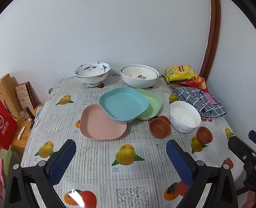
- Do you think the pink plate located at (102, 123) or the spot at pixel (165, 88) is closer to the camera?
- The pink plate located at (102, 123)
- Let me know the depth of the blue plate located at (123, 104). Say it as you would aloud.
- Thirty-six centimetres
- If you measured from the camera, would the spot at pixel (74, 36) or the spot at pixel (71, 73) be closer?
- The spot at pixel (74, 36)
- Which of the two, the spot at pixel (121, 174) or the spot at pixel (43, 67), is further from the camera?
- The spot at pixel (43, 67)
